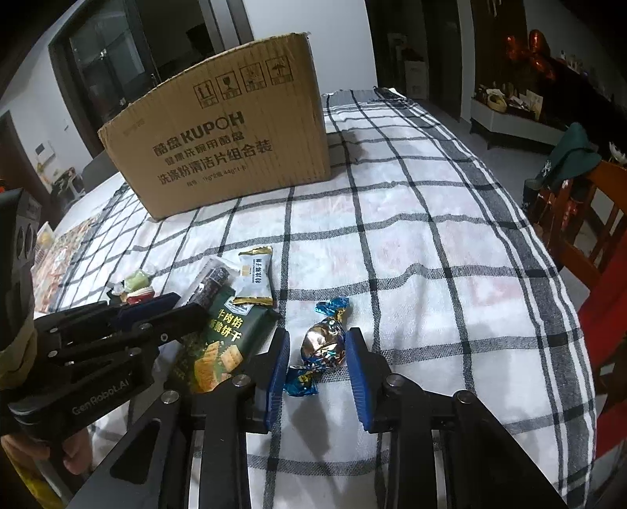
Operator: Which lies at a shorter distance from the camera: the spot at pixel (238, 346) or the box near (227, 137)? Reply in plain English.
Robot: Between the spot at pixel (238, 346) and the box near (227, 137), the one more in the foreground is the spot at pixel (238, 346).
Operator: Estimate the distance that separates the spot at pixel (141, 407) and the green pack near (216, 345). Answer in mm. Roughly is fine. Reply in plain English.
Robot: A straight line from the spot at pixel (141, 407) to the green pack near (216, 345) would be 68 mm long.
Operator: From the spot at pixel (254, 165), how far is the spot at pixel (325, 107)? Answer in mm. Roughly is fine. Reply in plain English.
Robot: The distance from the spot at pixel (254, 165) to the spot at pixel (325, 107) is 315 mm.
